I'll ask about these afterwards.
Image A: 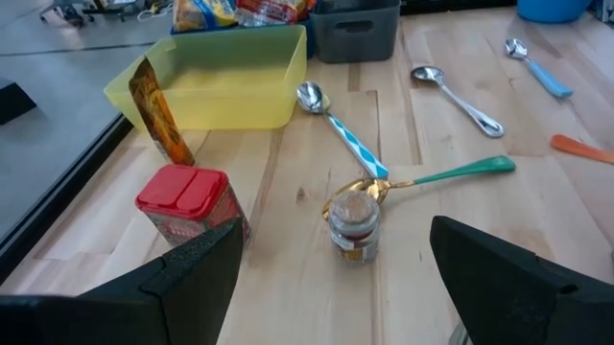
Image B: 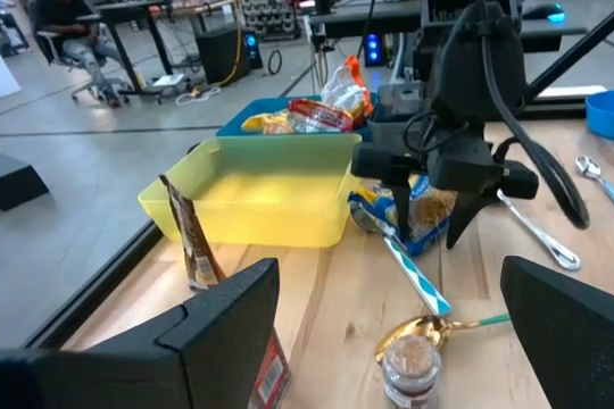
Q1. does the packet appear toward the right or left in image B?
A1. right

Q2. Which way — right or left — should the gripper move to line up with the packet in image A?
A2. left

